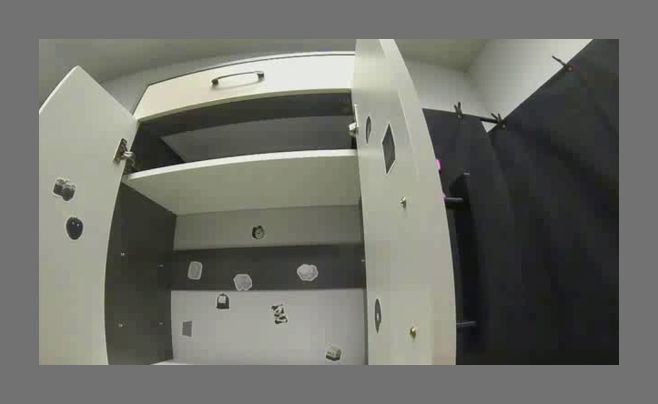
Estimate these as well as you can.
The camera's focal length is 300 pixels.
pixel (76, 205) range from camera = 35 centimetres.
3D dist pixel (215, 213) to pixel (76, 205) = 43 centimetres.
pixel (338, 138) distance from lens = 72 centimetres.
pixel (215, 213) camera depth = 76 centimetres.
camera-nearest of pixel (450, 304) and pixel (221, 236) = Pixel (450, 304).
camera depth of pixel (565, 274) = 63 centimetres.
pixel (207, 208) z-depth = 72 centimetres.
